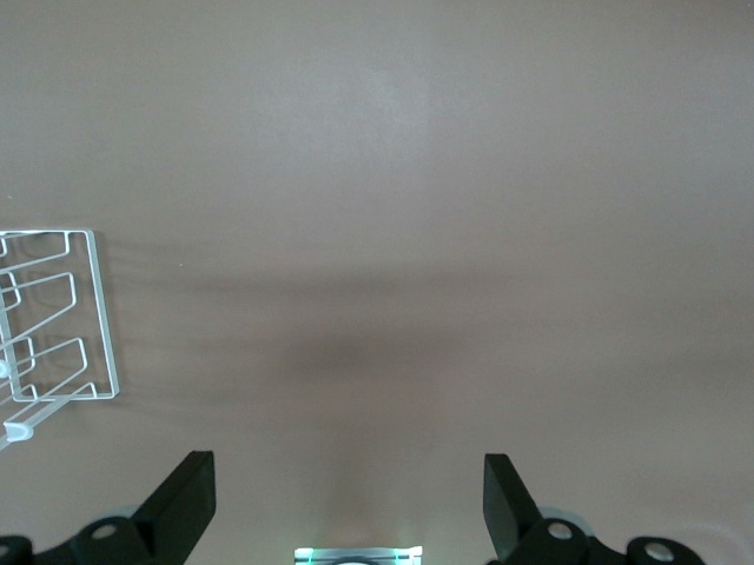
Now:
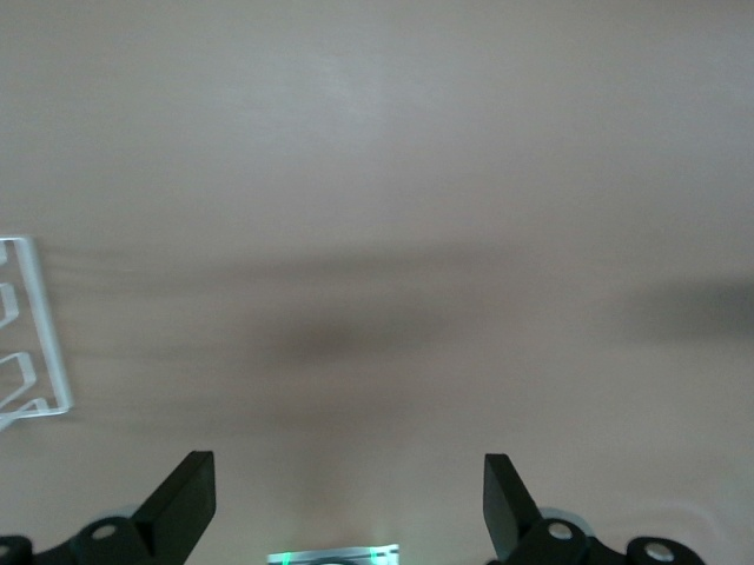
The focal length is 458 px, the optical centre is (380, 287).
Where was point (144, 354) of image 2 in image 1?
[189, 346]
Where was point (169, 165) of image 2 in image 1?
[224, 168]
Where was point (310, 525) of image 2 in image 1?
[336, 523]
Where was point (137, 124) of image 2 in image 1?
[198, 129]
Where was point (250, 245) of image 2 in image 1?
[295, 246]
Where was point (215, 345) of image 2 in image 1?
[256, 340]
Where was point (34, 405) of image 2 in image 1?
[88, 389]
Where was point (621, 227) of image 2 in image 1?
[655, 243]
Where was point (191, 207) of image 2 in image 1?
[242, 208]
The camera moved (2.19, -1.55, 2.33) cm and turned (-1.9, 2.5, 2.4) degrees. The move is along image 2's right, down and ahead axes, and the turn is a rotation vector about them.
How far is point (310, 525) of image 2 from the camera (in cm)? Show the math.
Same point in image 1: (336, 523)
Lens distortion: small
Without the rotation = (336, 523) rotated by (1.9, -2.5, -2.4) degrees = (326, 507)
Shift in y = 507 - 525 = -18 px
Pixels from centre = 507 - 287 = 220 px
Depth = (focal length * move down - pixels from centre * move ahead) / shift = (458 * (-1.55) - 220 * 2.33) / (-18) = (-709.9 - 512.6) / (-18) = -1222.5 / (-18) = 67.9 cm
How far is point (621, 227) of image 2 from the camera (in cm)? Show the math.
Same point in image 1: (655, 243)
Lens distortion: small
Without the rotation = (655, 243) rotated by (1.9, -2.5, -2.4) degrees = (627, 218)
Shift in y = 218 - 227 = -9 px, too small to triangulate
Depth by eye ~ 58.4 cm
